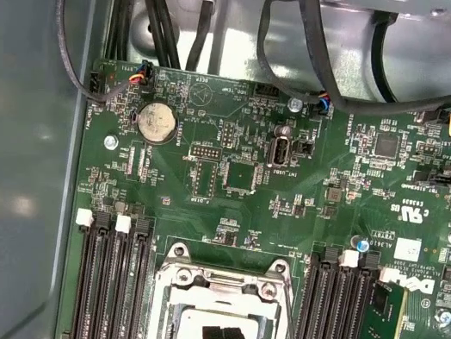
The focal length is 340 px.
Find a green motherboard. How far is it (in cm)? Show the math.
Position in the image: (249, 176)
Edge pixels: (71, 232), (450, 232)
Apparent size = 450 - 71 = 379 px
True size: about 20.7 cm
Depth = focal length * true size / apparent size = 340 * 20.7 / 379 = 18.6 cm
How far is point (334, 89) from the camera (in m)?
0.149
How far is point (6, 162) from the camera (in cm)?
12.6
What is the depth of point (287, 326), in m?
0.187
